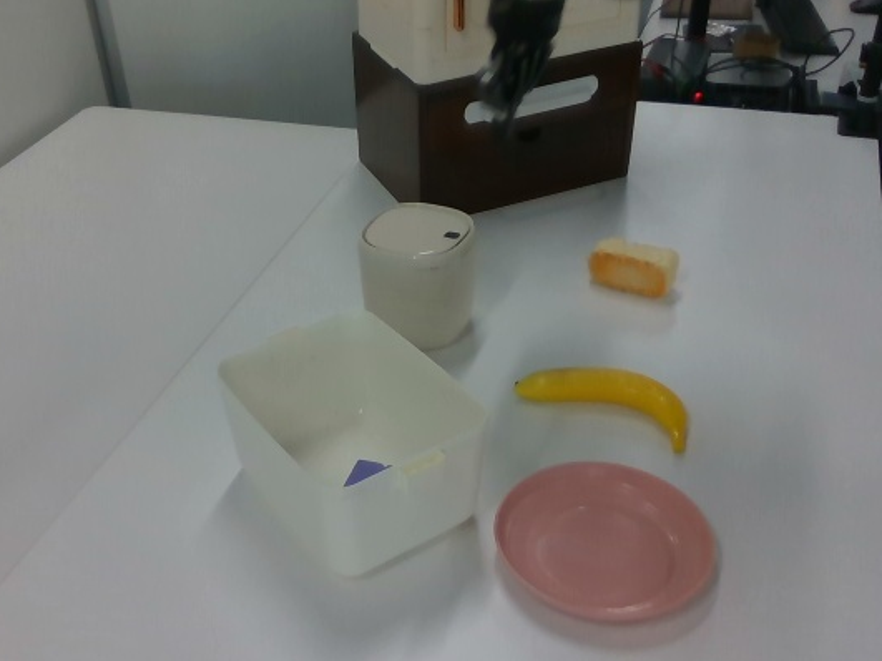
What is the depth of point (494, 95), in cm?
104.7
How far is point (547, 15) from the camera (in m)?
1.000
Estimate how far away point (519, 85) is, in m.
1.072
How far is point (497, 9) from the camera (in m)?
1.013
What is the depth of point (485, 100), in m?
1.084
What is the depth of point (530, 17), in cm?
99.9
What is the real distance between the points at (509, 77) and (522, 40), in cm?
4.9
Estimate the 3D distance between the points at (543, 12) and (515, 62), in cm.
6.5
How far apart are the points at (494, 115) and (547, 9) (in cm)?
14.7
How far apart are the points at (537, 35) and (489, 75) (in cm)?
6.1
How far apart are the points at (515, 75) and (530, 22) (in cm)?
7.1
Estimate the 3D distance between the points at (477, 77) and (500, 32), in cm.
4.9
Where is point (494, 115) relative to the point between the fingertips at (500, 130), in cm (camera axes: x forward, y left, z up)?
-2.5, 1.1, 1.1
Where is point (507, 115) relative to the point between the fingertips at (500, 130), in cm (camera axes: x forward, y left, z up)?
-2.7, -0.3, 1.0
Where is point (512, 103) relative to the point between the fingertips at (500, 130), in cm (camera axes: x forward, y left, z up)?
-4.5, -0.6, 1.8
